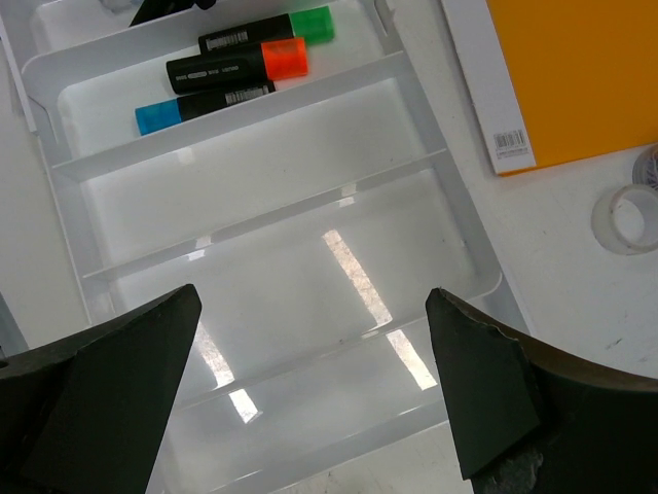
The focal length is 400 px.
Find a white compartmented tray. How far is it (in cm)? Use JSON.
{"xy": [312, 206], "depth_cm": 29.8}
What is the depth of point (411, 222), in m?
0.304
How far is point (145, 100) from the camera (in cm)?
31.3
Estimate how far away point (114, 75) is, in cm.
31.5
